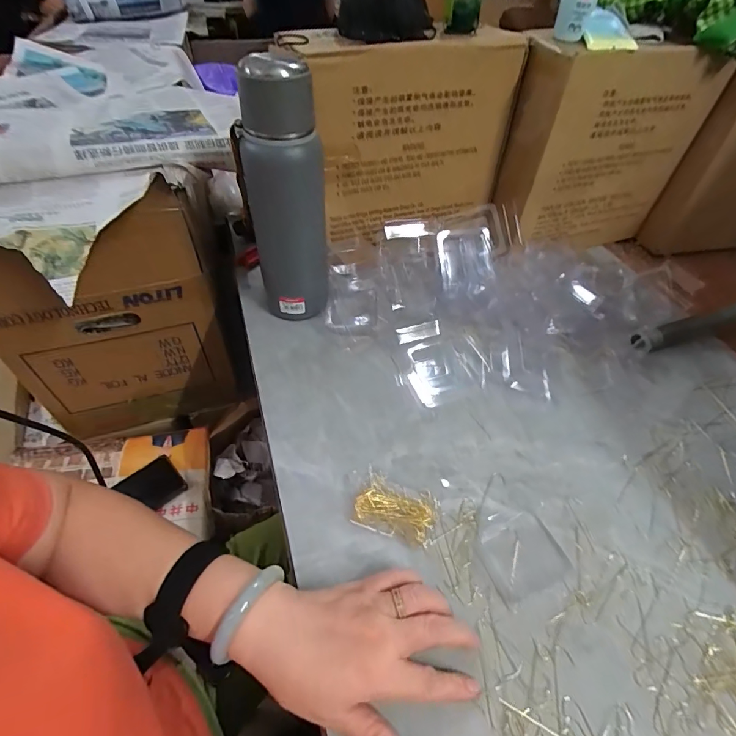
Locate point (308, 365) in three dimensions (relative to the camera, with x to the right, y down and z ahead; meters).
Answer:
(-0.073, -0.003, 0.504)

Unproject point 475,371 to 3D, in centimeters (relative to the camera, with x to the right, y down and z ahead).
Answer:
(13.0, 0.4, 50.0)

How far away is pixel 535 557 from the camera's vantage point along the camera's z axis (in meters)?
0.35

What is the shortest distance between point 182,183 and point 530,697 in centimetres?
61.3

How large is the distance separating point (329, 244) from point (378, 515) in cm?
38.3

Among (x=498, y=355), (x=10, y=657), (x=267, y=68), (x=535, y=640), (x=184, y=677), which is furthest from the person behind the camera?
(x=498, y=355)

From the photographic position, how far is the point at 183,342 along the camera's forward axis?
0.71 m

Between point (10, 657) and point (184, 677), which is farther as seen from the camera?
point (184, 677)

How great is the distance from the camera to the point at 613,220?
669 mm

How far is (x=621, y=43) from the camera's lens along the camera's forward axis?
0.48 m

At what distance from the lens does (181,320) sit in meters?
0.67

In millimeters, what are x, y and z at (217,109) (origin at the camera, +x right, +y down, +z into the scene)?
(-217, -373, 594)

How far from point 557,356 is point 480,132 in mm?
311

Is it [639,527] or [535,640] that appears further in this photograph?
[639,527]

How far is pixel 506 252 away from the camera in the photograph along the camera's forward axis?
0.59 m

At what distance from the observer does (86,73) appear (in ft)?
2.53

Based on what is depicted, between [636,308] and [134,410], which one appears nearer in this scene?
[636,308]

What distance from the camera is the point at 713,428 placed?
46.1 cm

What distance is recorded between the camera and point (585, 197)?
61.2cm

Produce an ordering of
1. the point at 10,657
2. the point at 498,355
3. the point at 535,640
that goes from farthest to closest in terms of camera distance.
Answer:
1. the point at 498,355
2. the point at 535,640
3. the point at 10,657

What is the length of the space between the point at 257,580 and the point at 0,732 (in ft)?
0.44

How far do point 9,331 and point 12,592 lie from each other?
51.2cm

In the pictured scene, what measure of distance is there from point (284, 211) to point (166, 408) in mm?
522
